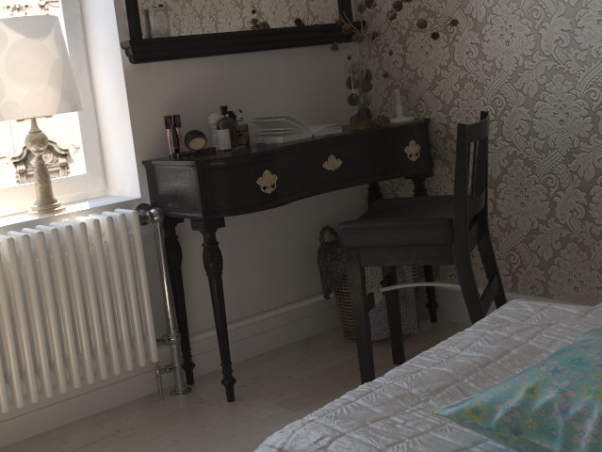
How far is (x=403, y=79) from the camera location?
3360mm

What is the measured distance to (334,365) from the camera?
3.06 m

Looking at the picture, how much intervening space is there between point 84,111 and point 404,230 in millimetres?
1289

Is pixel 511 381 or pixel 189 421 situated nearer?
pixel 511 381

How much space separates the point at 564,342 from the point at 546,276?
1620 mm

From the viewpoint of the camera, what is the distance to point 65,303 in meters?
2.57

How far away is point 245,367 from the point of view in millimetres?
3135

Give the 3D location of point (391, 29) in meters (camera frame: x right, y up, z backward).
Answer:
(0.36, 0.79, -3.35)

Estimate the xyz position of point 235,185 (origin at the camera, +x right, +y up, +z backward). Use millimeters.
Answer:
(-209, 132, -2659)

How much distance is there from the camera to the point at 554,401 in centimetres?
109

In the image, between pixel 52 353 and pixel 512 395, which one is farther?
pixel 52 353

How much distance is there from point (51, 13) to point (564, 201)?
192cm

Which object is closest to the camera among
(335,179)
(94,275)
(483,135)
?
(483,135)

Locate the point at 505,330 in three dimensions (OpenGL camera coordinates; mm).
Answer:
(368, -187, -1556)

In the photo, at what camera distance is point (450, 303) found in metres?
3.40

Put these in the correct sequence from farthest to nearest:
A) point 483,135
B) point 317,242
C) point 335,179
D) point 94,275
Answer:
point 317,242, point 335,179, point 94,275, point 483,135

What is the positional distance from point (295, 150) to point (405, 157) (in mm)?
494

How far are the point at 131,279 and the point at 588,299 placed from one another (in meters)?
1.55

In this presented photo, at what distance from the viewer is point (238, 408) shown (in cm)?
276

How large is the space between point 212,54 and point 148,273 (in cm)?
84

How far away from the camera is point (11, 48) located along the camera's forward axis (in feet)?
8.31

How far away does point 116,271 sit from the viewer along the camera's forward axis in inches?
105

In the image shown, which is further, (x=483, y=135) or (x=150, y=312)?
(x=150, y=312)
